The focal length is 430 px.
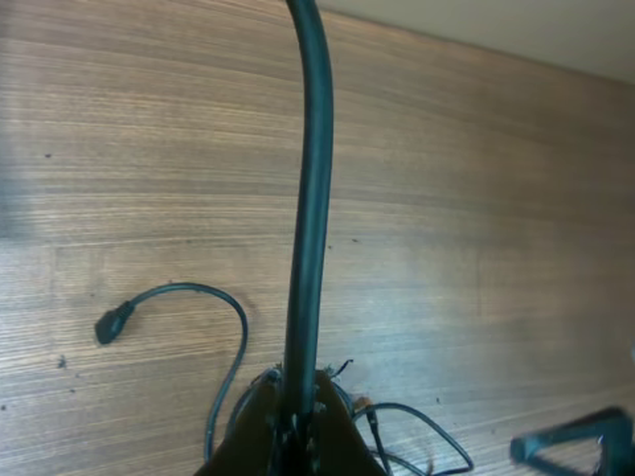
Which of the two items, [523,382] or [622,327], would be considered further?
[622,327]

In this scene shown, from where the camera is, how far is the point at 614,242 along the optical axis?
2.290 ft

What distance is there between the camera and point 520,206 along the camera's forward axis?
0.613 metres

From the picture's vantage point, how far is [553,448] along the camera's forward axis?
1.879ft

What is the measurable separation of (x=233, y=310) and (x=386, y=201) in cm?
22.2

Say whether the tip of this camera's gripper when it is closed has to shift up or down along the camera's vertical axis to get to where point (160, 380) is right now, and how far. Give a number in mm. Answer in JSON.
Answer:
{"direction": "down", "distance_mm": 93}

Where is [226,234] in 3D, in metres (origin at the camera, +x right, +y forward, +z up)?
(-0.090, 0.421, 0.003)

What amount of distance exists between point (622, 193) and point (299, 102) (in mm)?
587

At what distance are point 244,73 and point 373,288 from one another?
0.275 meters

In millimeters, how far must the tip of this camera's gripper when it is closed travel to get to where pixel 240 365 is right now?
332

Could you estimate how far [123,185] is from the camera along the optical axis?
1.262ft

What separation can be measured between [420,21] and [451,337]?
40.4cm

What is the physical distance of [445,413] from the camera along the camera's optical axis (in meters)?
0.506

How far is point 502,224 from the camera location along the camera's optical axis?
0.592 metres

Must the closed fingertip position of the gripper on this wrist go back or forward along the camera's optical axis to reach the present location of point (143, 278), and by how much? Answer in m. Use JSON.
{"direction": "forward", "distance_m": 0.286}

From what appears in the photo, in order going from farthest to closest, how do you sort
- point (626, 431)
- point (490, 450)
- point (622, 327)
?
1. point (622, 327)
2. point (490, 450)
3. point (626, 431)

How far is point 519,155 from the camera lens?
0.629m

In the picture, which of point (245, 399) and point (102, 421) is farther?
point (245, 399)

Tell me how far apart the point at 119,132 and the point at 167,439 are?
11.05 inches

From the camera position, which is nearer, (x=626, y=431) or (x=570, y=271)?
(x=626, y=431)

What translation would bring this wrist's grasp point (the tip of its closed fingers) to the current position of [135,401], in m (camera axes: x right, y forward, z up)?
(-0.153, 0.268, -0.108)

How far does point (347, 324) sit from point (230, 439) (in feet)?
1.345

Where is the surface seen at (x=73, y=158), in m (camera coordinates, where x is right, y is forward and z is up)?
(-0.216, 0.369, 0.071)

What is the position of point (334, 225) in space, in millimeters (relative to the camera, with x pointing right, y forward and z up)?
(18, 477, 14)

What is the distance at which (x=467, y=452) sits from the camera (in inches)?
20.16

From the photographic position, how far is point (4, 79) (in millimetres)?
354

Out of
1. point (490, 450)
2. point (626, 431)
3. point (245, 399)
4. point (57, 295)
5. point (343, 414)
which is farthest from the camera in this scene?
point (490, 450)
